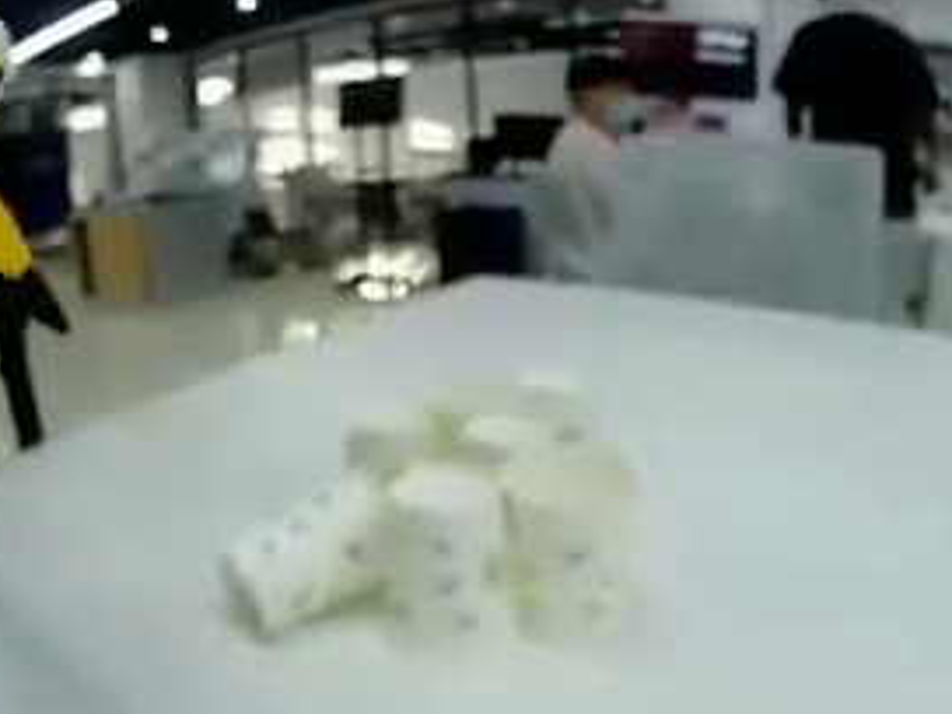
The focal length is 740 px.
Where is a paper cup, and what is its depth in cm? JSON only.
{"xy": [295, 568], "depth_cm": 36.4}
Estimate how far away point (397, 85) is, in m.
4.461
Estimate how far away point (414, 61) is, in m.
5.403
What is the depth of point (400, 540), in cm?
34.1
